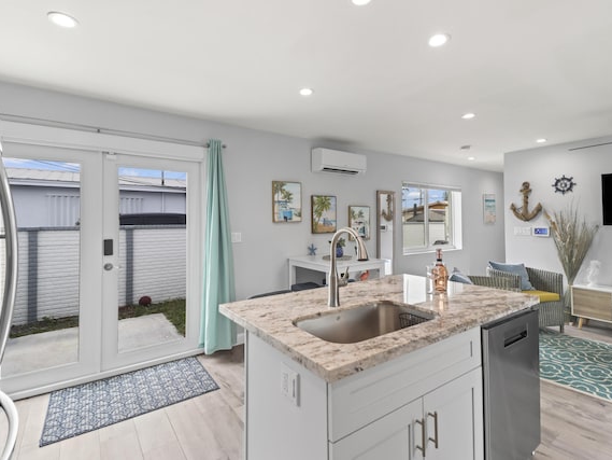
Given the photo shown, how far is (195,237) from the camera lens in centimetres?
330

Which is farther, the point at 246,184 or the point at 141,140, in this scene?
the point at 246,184

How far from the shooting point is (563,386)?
2.62m

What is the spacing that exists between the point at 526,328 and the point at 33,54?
134 inches

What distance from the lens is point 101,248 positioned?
2843mm

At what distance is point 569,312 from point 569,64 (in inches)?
136

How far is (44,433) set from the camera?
209cm

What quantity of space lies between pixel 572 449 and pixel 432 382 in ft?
4.73

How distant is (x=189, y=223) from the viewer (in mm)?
3289

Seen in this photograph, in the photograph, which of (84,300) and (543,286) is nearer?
(84,300)

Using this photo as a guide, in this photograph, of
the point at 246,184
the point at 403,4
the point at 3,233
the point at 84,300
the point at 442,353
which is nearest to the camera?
the point at 3,233

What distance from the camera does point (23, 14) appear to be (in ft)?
5.58

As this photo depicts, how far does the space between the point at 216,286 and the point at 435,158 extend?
4.27 m

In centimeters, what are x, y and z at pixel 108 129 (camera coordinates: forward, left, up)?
(284, 175, 89)

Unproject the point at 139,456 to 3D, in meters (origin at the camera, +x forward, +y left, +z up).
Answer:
(1.89, 0.98, -1.33)

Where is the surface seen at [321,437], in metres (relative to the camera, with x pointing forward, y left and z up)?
(0.98, -0.05, -0.63)

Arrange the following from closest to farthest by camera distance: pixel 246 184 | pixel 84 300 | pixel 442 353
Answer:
pixel 442 353, pixel 84 300, pixel 246 184

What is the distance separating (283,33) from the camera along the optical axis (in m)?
1.89

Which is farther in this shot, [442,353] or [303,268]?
[303,268]

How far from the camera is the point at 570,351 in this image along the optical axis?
10.8 feet

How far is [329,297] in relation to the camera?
158 cm

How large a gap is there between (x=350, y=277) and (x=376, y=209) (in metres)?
1.46

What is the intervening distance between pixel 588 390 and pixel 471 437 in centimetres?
189
